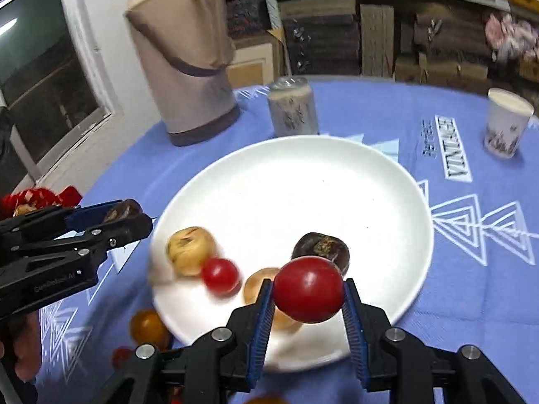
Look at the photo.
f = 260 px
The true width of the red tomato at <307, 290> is 0.030 meters.
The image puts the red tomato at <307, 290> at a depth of 0.101 meters.
